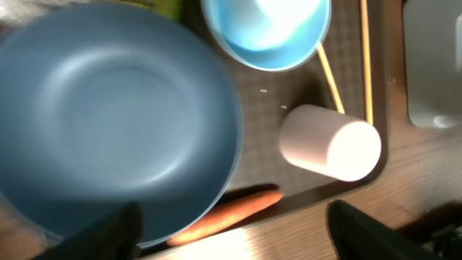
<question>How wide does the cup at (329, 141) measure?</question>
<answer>61mm.</answer>
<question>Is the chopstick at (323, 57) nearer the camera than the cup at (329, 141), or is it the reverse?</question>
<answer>The cup.</answer>
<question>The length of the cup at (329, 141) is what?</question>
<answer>100mm.</answer>
